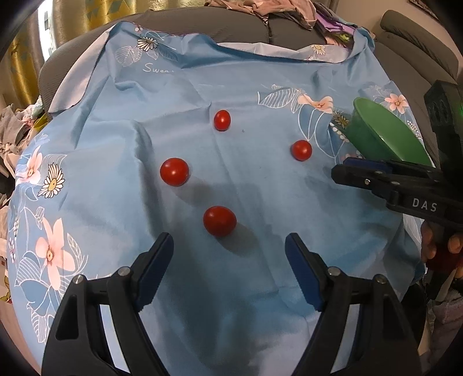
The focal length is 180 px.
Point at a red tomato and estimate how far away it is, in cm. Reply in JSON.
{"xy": [219, 219], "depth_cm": 15.2}
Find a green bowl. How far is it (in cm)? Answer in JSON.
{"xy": [372, 140], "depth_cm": 18.0}
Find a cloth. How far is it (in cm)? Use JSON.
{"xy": [137, 102], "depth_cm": 26.9}
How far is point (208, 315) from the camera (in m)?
0.121
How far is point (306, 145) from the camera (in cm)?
21.7
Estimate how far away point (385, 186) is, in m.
0.096
